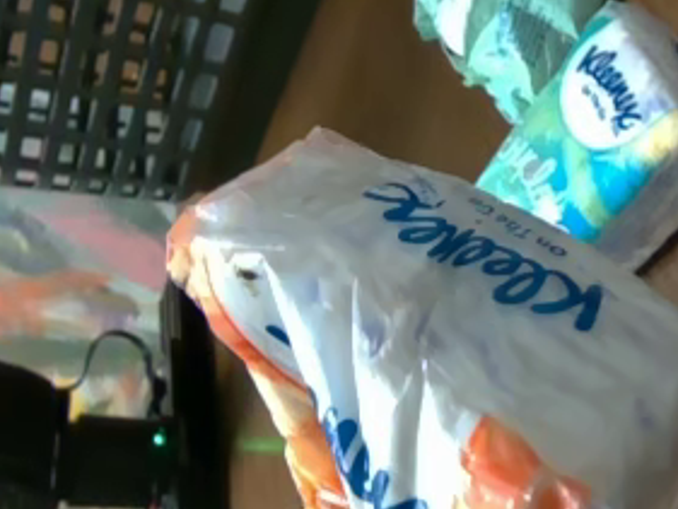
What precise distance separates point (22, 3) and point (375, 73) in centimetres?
22.0

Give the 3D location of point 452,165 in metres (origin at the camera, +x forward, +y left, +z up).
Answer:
(0.319, -0.047, 0.036)

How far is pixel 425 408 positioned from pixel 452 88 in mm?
282

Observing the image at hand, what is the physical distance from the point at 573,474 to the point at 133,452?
0.527 meters

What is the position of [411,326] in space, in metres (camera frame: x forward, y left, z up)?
(0.072, -0.007, -0.007)

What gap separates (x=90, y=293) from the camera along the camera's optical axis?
1.239m

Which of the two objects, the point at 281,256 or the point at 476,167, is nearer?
the point at 281,256

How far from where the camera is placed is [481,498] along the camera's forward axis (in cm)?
6.1

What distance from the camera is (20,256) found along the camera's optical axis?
3.892ft

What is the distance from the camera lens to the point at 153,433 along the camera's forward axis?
0.558 m

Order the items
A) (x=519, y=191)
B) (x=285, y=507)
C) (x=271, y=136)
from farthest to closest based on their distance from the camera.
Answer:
1. (x=271, y=136)
2. (x=285, y=507)
3. (x=519, y=191)

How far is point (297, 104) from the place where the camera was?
531 millimetres

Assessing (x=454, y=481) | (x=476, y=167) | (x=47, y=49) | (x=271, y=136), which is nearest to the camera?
(x=454, y=481)

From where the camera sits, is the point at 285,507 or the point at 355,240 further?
the point at 285,507

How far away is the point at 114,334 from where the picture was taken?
1.276 meters

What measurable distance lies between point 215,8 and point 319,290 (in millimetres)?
469

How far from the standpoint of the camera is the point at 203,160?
60.0cm

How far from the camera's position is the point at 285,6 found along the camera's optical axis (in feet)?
1.737

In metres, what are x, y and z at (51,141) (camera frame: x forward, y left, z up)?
(0.565, 0.187, 0.074)

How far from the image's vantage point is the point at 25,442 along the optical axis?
51.4 cm

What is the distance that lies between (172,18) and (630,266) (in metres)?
0.392

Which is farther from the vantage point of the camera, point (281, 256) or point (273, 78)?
point (273, 78)

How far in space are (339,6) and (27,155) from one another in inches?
9.36
